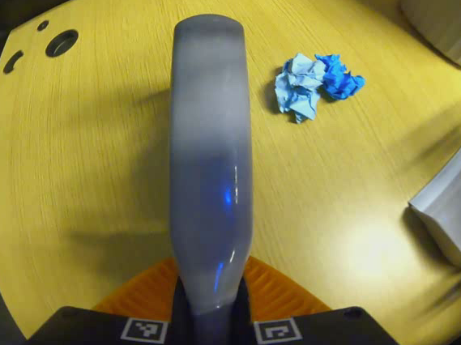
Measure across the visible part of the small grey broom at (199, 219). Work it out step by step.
True size ~ 3.4 cm
Opposite edges: (169, 219), (252, 219)
Size in the image = 252 - 169 = 83 px
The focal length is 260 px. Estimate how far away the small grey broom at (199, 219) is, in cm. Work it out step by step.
Depth = focal length * true size / size in the image = 260 * 3.4 / 83 = 10.7 cm
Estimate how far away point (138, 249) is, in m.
0.179
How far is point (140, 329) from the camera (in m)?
0.060
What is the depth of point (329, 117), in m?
0.201
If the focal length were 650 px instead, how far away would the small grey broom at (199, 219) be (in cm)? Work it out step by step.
Depth = focal length * true size / size in the image = 650 * 3.4 / 83 = 26.6 cm
